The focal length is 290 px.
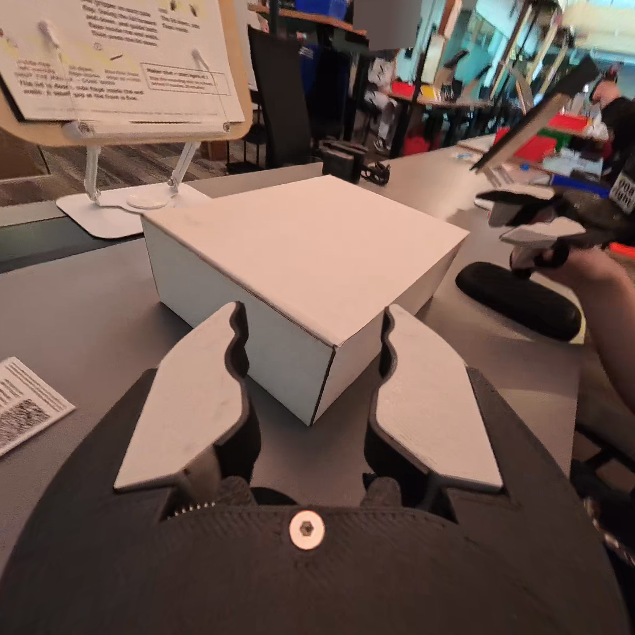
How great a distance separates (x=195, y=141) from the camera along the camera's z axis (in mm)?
449

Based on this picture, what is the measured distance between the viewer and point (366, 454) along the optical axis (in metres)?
0.078

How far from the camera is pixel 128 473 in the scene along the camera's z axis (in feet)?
0.200

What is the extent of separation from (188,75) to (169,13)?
0.203 ft

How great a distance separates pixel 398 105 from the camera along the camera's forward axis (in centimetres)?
395.3

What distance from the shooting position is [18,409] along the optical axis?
8.94 inches

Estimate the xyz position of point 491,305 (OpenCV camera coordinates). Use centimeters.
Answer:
(26.9, -1.6, 45.8)

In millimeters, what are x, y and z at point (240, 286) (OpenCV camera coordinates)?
(-60, -23, 229)

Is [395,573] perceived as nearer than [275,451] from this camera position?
Yes

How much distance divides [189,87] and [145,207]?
19.0 cm

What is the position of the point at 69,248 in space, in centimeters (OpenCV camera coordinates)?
(-33.0, -9.1, 39.3)

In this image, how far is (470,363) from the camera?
35.7cm

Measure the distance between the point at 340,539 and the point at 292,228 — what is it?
11.46 inches

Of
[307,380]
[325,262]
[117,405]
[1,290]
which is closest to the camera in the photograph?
[117,405]

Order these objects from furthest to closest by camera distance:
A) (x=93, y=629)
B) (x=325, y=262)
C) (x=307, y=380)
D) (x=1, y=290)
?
(x=1, y=290) → (x=325, y=262) → (x=307, y=380) → (x=93, y=629)

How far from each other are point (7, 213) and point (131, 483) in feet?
1.903

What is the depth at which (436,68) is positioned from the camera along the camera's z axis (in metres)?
2.842

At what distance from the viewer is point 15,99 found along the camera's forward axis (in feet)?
0.963

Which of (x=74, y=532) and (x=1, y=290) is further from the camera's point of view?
(x=1, y=290)

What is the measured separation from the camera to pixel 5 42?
28.7 centimetres

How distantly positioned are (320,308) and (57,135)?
365mm

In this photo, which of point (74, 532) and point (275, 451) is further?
point (275, 451)

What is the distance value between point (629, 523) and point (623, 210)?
0.341 metres
